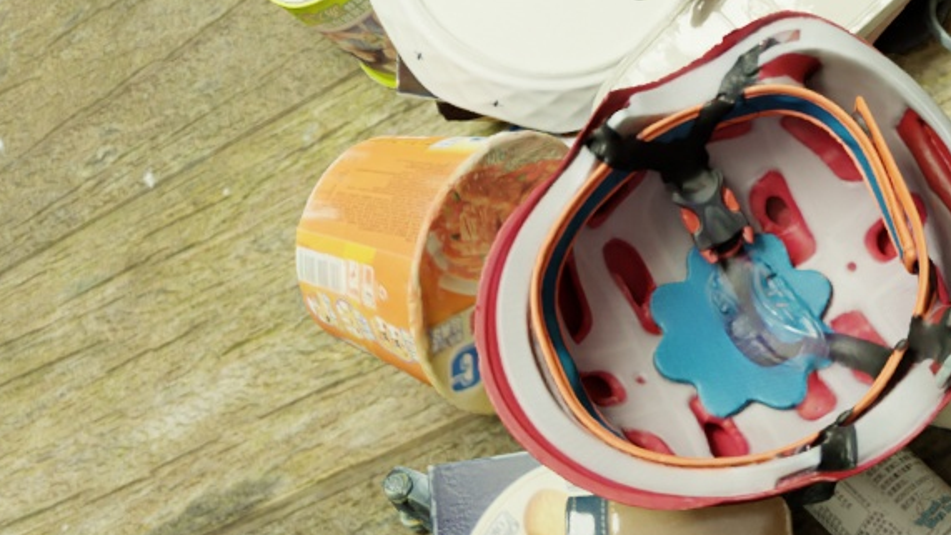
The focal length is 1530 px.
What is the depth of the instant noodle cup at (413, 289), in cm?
83.2
